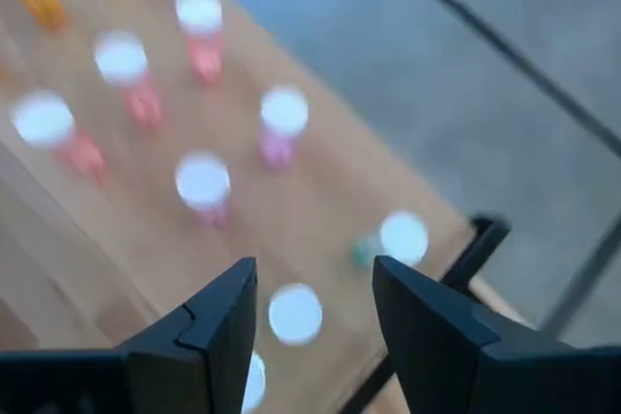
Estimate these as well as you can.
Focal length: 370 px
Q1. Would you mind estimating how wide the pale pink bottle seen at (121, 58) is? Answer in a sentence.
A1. Edge to edge, the pale pink bottle seen at (121, 58) spans 21 mm.

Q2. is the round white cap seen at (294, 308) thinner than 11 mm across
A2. nope

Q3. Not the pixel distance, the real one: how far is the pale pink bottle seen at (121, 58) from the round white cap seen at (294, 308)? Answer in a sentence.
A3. A string stretched from the pale pink bottle seen at (121, 58) to the round white cap seen at (294, 308) would measure 166 mm.

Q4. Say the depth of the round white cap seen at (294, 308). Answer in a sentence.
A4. The distance from the camera to the round white cap seen at (294, 308) is 184 mm.

